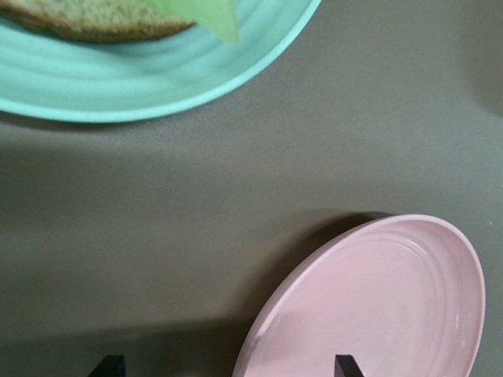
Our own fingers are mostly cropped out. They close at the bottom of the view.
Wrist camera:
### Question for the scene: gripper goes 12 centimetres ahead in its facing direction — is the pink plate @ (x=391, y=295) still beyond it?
no

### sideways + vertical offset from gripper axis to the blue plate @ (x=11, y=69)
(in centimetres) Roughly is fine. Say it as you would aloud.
left: six centimetres, up: twelve centimetres

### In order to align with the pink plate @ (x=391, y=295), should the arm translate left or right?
right

